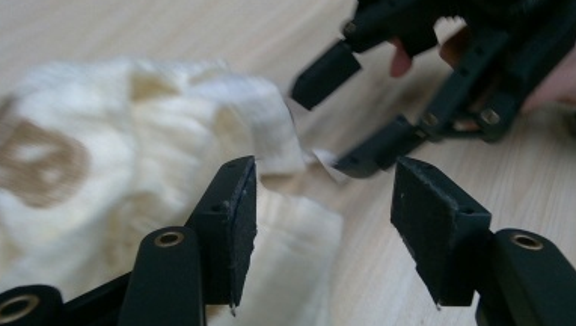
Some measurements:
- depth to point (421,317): 15 cm
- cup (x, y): No cup in view
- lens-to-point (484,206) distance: 19 cm
